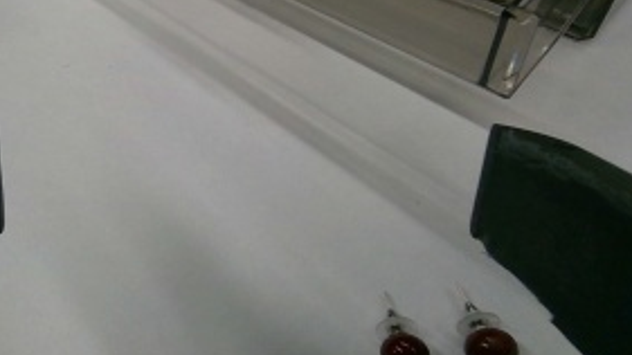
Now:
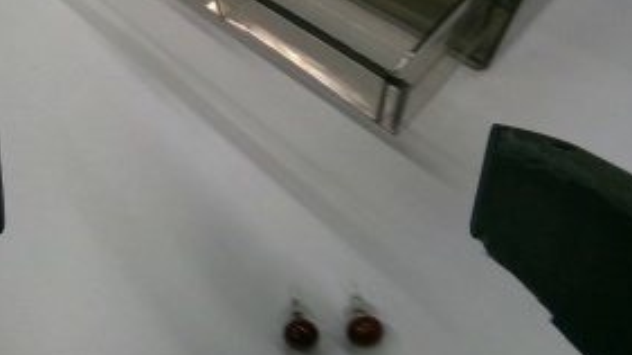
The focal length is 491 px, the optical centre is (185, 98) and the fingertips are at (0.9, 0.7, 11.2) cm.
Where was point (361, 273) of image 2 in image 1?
[470, 277]
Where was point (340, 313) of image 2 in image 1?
[451, 326]
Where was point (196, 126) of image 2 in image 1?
[249, 118]
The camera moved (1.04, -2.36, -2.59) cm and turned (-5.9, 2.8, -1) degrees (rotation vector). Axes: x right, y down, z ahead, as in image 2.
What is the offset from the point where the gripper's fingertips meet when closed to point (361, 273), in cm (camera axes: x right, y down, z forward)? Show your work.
Same point in image 1: (470, 277)
Lens distortion: small
Without the rotation = (470, 277) rotated by (5.9, -2.8, 1) degrees = (428, 222)
Disparity in x = 428 - 361 = 67 px
Pixels from centre = 428 - 185 = 243 px
Depth = (focal length * move right - pixels from centre * move ahead) / disparity = (491 * 1.04 - 243 * (-2.59)) / 67 = (510.64 - (-629.37)) / 67 = 1140.01 / 67 = 17.0 cm
Right of the camera = (x - centre x) * depth / focal length = (361 - 185) * 17.0 / 491 = 6.1 cm
Down from the camera = (y - centre y) * depth / focal length = (273 - 98) * 17.0 / 491 = 6.1 cm
From the fingertips = (right, down, depth) - fingertips = (6.1, 6.1, 17.0) - (0.9, 0.7, 11.2) = (5.2, 5.4, 5.8) cm
Is that point where the fingertips would close? no
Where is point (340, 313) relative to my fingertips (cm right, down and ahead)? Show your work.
Same point in image 1: (451, 326)
Lens distortion: small
Without the rotation = (451, 326) rotated by (5.9, -2.8, 1) degrees = (407, 267)
Disparity in x = 407 - 340 = 67 px
Pixels from centre = 407 - 185 = 222 px
Depth = (focal length * move right - pixels from centre * move ahead) / disparity = (491 * 1.04 - 222 * (-2.59)) / 67 = (510.64 - (-574.98)) / 67 = 1085.62 / 67 = 16.2 cm
Right of the camera = (x - centre x) * depth / focal length = (340 - 185) * 16.2 / 491 = 5.1 cm
Down from the camera = (y - centre y) * depth / focal length = (313 - 98) * 16.2 / 491 = 7.1 cm
From the fingertips = (right, down, depth) - fingertips = (5.1, 7.1, 16.2) - (0.9, 0.7, 11.2) = (4.2, 6.4, 5.0) cm
Is that point where the fingertips would close? no
